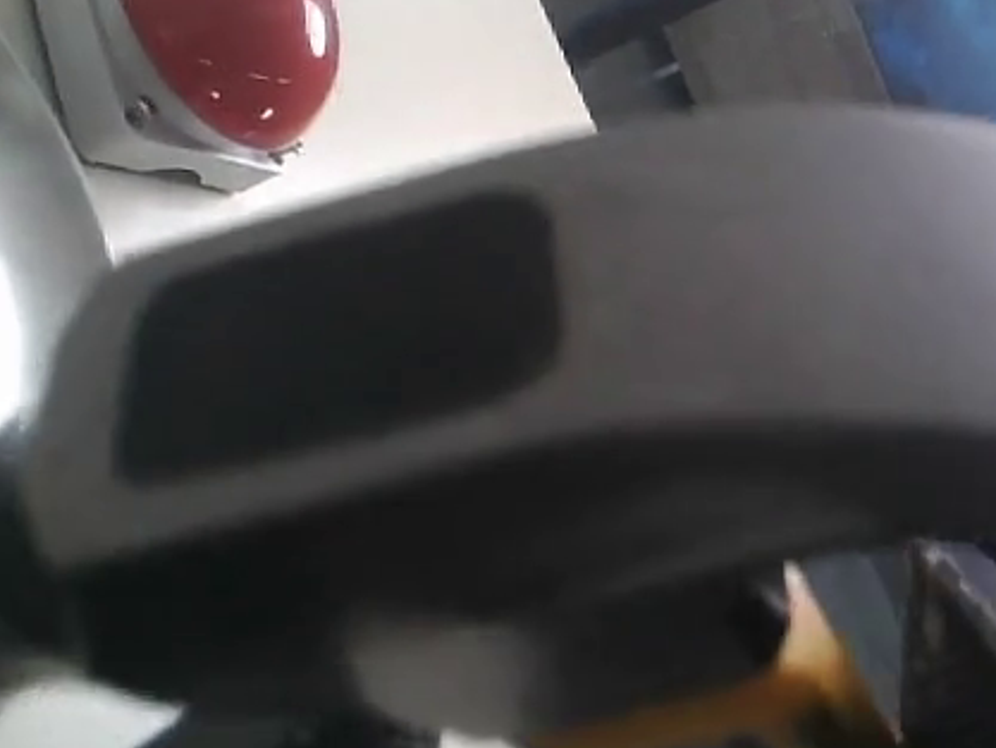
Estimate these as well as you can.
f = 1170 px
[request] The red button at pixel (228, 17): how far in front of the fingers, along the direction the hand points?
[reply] Around 28 cm to go.
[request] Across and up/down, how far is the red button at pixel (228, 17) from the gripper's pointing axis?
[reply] Move the gripper 14 cm left and 3 cm up.
